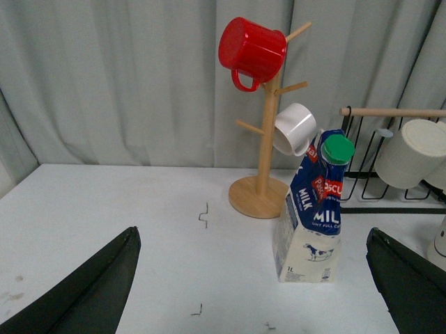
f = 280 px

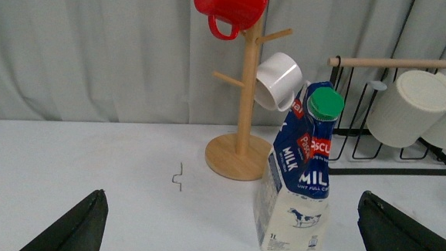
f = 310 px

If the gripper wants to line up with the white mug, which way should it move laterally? right
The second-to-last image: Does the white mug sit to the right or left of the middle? right
